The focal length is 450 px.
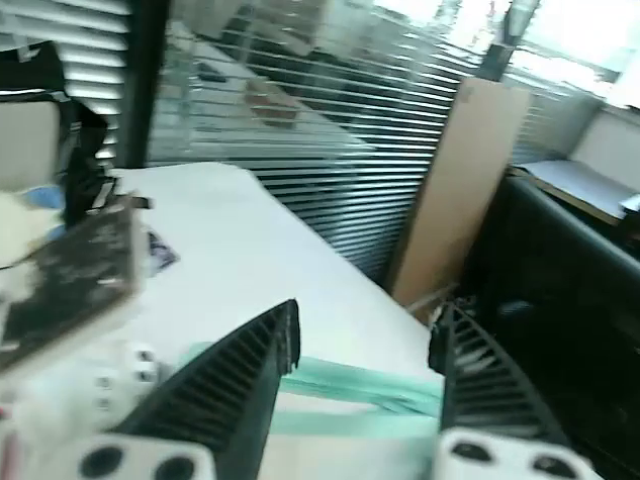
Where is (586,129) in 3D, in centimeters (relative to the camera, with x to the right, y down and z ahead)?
(95.7, -39.5, 162.4)

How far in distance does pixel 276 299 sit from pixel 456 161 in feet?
2.484

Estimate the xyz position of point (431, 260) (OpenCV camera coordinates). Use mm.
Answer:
(319, 58, 1300)

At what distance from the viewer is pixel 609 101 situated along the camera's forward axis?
1.589 meters

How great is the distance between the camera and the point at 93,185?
47.7cm

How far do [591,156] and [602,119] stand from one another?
129 mm

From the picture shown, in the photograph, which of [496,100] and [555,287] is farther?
[496,100]

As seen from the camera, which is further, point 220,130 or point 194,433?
point 220,130

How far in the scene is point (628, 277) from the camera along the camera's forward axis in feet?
1.450

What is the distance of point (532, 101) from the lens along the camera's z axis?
1.249 metres

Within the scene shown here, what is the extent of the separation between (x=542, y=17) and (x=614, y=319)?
0.857m

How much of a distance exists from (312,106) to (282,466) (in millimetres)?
664

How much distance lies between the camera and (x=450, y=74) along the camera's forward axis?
1.027m

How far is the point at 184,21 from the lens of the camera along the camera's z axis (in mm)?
636

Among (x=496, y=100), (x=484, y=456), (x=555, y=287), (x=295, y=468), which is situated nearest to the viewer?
(x=484, y=456)

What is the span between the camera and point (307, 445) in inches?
14.93

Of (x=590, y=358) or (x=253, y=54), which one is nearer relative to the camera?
(x=590, y=358)

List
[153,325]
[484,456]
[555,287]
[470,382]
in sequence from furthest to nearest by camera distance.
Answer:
1. [555,287]
2. [153,325]
3. [470,382]
4. [484,456]

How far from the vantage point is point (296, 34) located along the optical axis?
0.755 meters

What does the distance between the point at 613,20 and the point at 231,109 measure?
3.886ft

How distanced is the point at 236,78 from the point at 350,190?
41.4cm

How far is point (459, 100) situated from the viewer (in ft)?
3.255

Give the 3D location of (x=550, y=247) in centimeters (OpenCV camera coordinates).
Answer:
(26.3, 0.8, 51.7)
